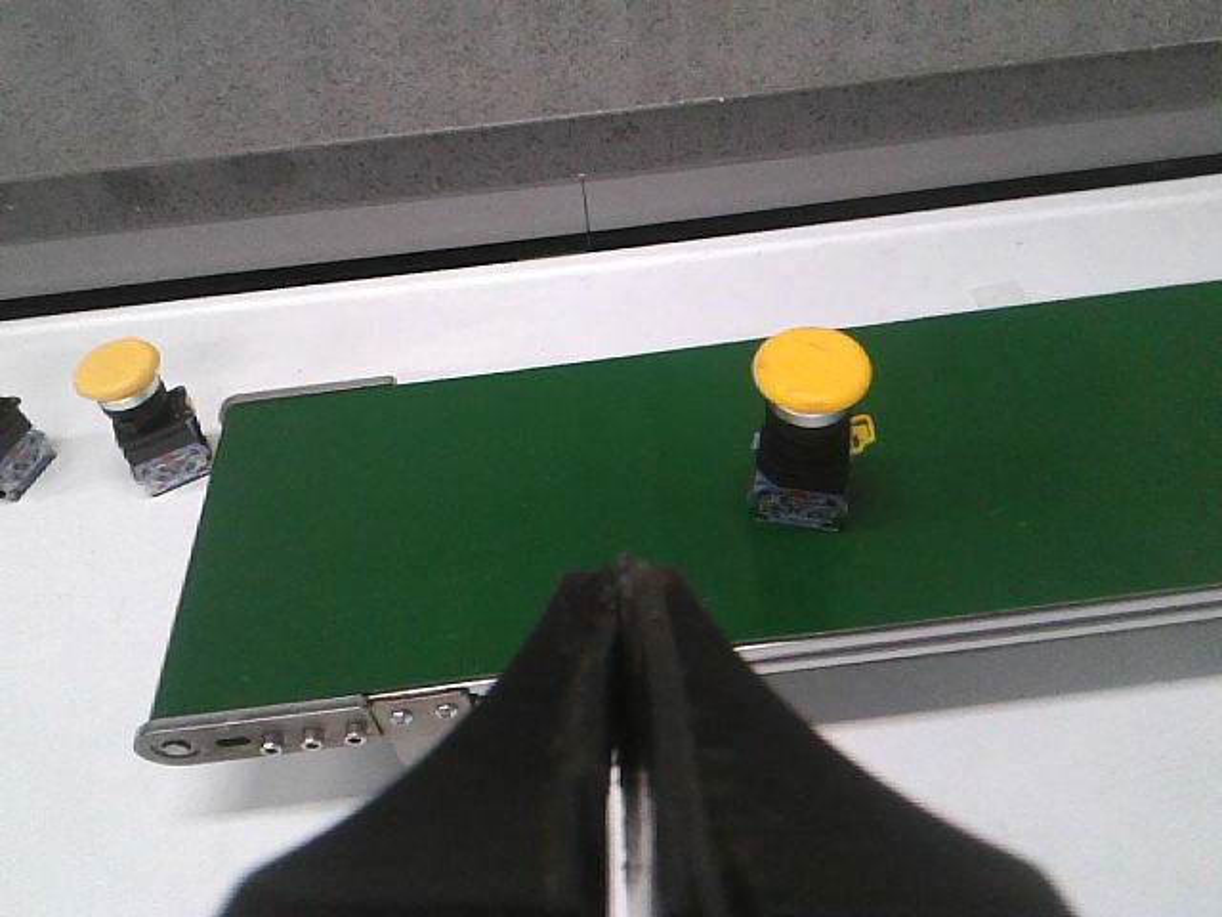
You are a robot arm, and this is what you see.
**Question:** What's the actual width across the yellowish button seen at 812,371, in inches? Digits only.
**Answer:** 1.5

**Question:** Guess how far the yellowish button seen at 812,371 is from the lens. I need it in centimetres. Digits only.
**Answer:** 31.6

